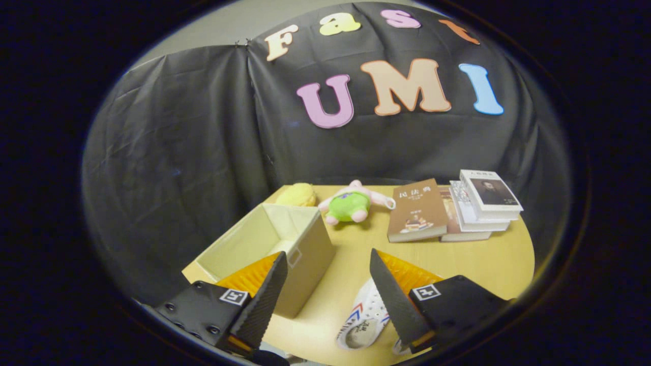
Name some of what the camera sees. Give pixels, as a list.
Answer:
- shoe (363, 320)

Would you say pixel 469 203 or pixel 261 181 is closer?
pixel 469 203

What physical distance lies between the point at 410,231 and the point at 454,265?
165 millimetres

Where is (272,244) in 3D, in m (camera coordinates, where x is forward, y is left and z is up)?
(0.460, 0.172, -0.190)

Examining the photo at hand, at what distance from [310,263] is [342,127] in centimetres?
72.7

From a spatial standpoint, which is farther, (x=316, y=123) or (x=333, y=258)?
(x=316, y=123)

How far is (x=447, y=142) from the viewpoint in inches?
23.20

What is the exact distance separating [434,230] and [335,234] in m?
0.286

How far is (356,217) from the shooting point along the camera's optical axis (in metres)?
0.452

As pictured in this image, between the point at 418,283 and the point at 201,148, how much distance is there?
3.247 feet

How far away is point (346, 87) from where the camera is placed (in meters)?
0.665

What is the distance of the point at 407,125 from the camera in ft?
2.123

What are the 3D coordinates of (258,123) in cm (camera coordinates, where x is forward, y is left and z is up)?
(93.5, 46.1, 49.4)

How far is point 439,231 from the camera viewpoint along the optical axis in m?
0.336

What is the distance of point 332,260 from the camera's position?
40.5cm

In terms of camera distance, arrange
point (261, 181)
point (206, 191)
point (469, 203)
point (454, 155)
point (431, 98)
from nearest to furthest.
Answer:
point (469, 203) → point (431, 98) → point (454, 155) → point (206, 191) → point (261, 181)

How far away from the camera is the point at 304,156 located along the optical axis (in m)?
0.963

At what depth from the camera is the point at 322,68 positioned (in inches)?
25.82
